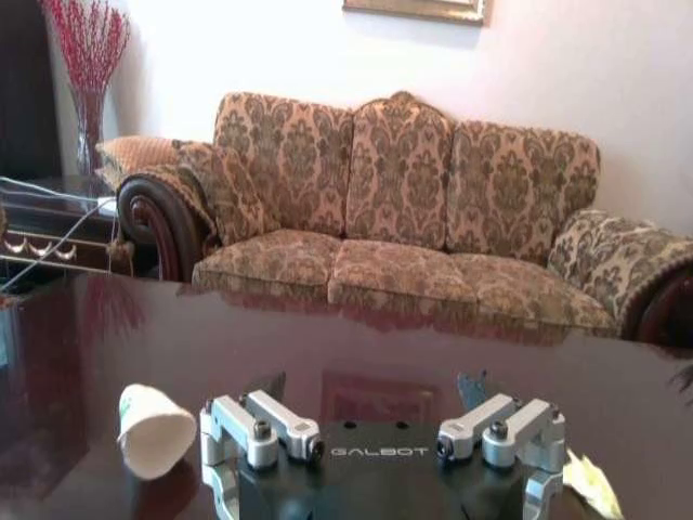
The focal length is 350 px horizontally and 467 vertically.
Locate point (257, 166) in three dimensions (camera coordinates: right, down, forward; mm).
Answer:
(-489, -399, 1878)

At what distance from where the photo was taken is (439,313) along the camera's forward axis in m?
1.279

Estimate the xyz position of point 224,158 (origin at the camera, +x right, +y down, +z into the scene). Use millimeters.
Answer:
(-560, -363, 1586)

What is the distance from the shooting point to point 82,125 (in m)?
2.040

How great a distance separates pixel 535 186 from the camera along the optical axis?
178.6cm

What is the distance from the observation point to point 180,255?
4.576 feet

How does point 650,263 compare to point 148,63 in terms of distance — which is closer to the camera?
point 650,263

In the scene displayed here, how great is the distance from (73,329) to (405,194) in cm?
147.8

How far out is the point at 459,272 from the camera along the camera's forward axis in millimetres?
1563

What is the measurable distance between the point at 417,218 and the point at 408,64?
723 mm

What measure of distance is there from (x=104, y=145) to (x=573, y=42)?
8.479 feet

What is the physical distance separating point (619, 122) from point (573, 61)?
0.384m

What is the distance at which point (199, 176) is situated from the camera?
1.492 m

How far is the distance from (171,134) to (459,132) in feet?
5.639

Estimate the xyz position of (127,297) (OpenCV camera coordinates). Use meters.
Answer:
(-0.548, 0.058, 0.866)

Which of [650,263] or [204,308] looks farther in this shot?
[650,263]

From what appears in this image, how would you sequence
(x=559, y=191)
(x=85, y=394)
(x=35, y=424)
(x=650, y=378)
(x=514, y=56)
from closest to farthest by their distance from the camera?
1. (x=35, y=424)
2. (x=85, y=394)
3. (x=650, y=378)
4. (x=559, y=191)
5. (x=514, y=56)

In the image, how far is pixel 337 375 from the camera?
2.174 feet

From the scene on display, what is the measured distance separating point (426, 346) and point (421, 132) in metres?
1.258

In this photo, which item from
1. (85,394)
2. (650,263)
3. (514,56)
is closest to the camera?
(85,394)

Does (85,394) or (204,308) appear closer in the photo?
(85,394)

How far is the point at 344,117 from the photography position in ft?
6.192

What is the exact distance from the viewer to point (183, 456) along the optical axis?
1.507 ft
